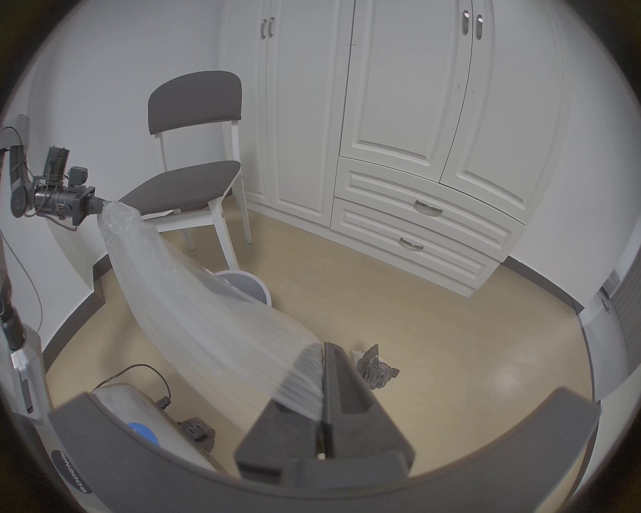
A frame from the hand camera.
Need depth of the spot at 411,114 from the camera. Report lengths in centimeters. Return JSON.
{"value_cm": 43.3}
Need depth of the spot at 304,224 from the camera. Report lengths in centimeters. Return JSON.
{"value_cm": 98.9}
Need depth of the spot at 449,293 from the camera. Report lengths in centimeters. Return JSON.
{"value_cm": 72.4}
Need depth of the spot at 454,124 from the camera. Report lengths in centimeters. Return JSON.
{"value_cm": 38.0}
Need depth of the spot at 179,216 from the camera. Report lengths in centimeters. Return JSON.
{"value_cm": 35.7}
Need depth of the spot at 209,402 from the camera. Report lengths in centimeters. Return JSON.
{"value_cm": 35.1}
